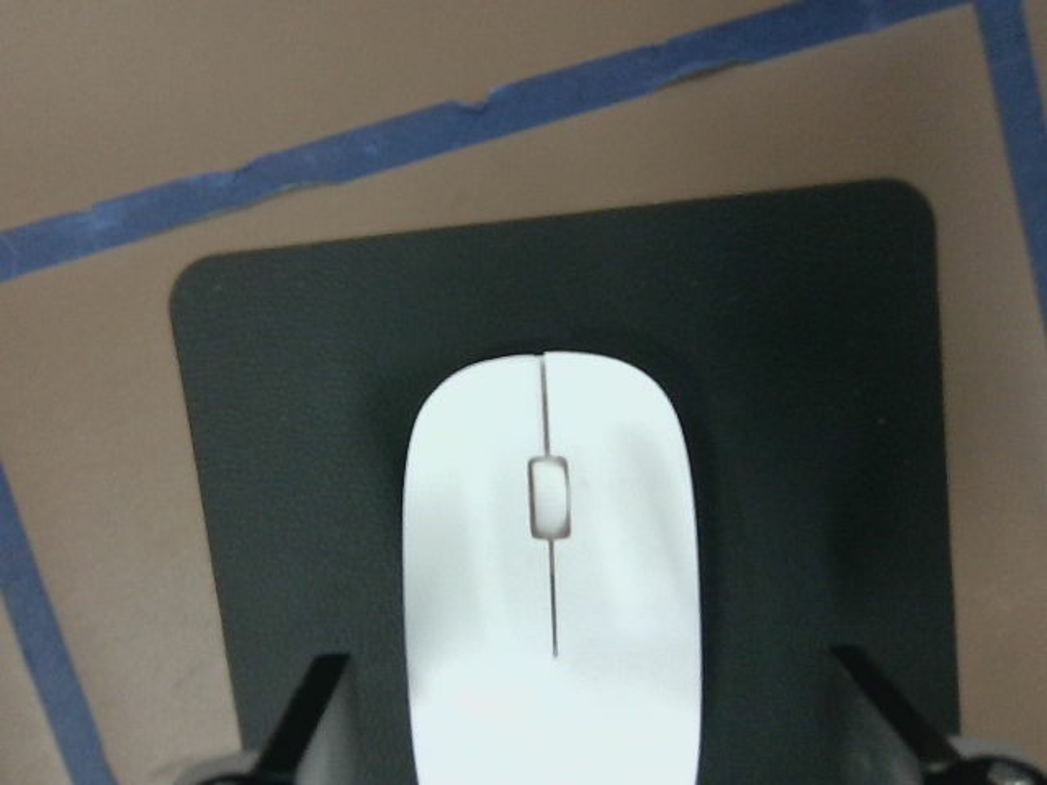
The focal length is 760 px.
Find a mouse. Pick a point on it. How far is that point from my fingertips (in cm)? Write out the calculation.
Where the fingertips would meet: pixel (584, 671), depth ≈ 16.0 cm
Mouse: pixel (553, 609), depth ≈ 15.7 cm
Forward = object depth - fingertip depth = 15.7 - 16.0 = -0.3 cm
Right of the fingertips ≈ -0.7 cm
Down from the fingertips ≈ -1.4 cm
Total distance = √(forward² + right² + down²) = √((-0.3)² + (-0.7)² + (-1.4)²) = 1.6 cm
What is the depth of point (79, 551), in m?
0.17
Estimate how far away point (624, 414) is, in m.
0.15
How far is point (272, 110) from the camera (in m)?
0.16
